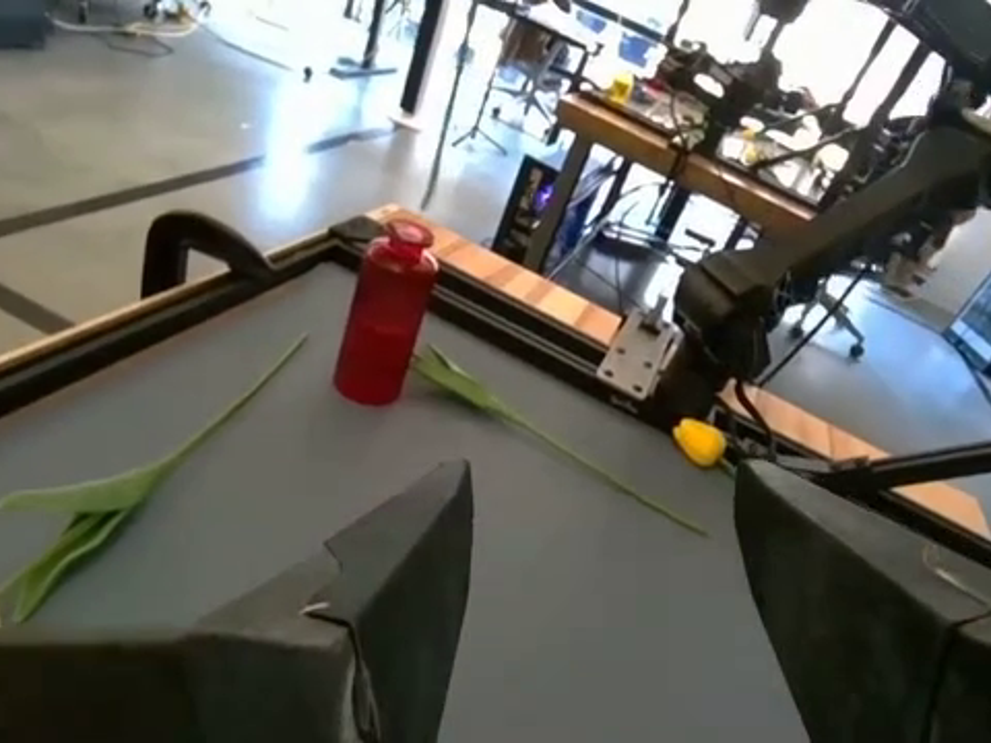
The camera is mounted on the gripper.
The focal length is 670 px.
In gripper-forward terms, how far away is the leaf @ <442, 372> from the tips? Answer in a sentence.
Measured along the approach axis, the fingertips are short of the leaf @ <442, 372> by 40.7 cm.
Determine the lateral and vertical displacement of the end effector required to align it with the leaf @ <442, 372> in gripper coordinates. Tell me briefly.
It's 9.2 cm to the left and 12.3 cm down.
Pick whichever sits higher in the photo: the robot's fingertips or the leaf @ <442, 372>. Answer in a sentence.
The leaf @ <442, 372> is higher in the photo.
